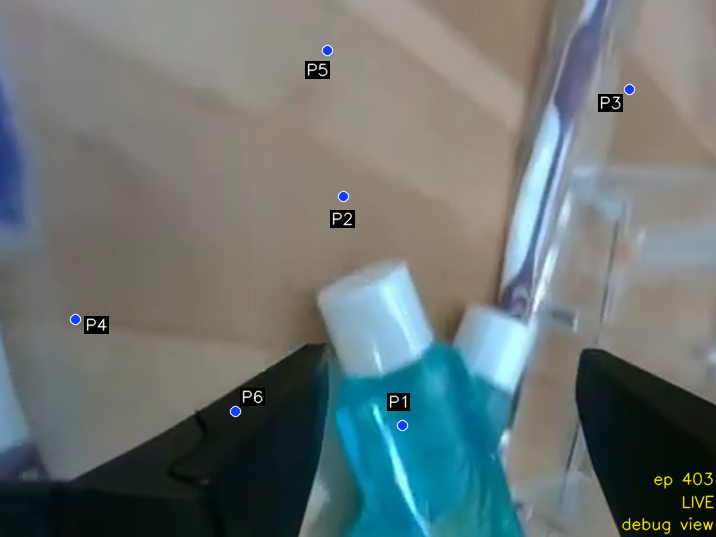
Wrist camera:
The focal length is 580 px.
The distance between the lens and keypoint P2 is 13.9 centimetres.
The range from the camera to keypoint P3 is 22.8 centimetres.
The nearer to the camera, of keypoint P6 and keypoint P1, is keypoint P6.
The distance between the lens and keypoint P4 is 10.4 centimetres.
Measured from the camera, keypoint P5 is 12.9 centimetres away.
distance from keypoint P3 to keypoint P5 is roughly 15.7 centimetres
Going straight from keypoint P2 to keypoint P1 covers 5.6 centimetres.
